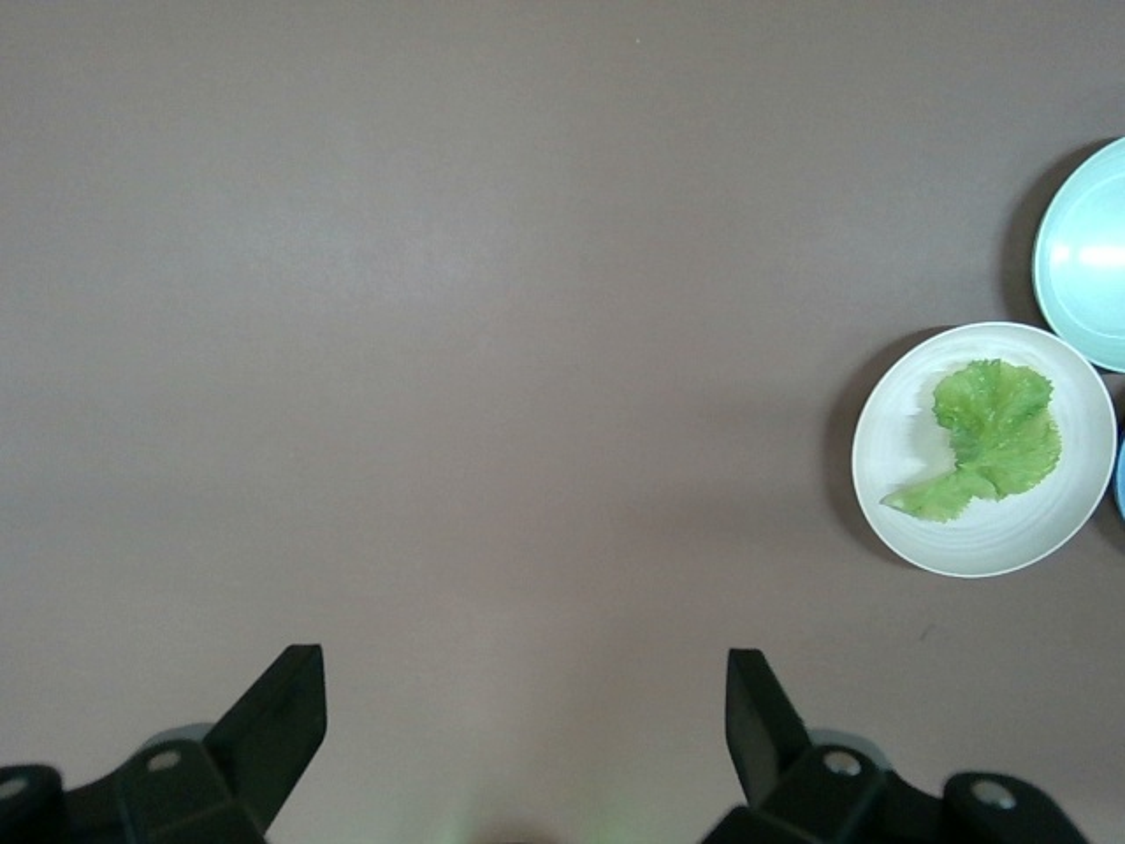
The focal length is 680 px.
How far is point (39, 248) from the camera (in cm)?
60.6
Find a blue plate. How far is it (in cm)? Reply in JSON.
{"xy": [1080, 245], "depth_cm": 57.1}
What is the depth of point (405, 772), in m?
0.685
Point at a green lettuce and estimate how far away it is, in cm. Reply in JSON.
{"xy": [990, 405], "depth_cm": 59.0}
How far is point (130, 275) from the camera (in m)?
0.608
